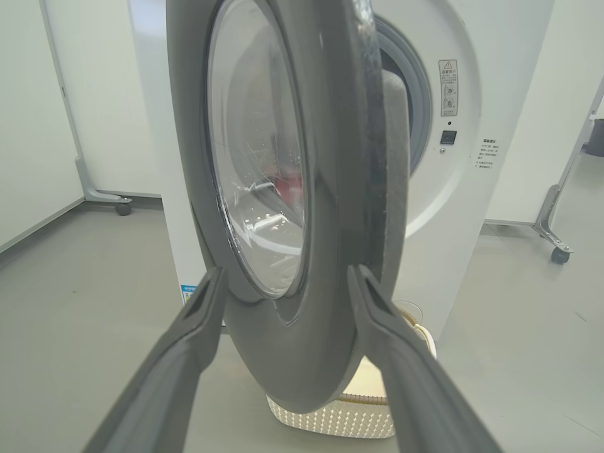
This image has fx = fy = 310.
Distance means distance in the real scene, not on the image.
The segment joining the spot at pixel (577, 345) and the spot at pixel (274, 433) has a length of 0.72 metres.
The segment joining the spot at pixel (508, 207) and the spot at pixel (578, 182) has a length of 1.33 metres.
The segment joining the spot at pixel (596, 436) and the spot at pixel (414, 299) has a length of 0.37 metres.
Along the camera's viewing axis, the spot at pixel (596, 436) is 0.51 metres out.
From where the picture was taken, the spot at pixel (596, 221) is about 1.42 metres away.
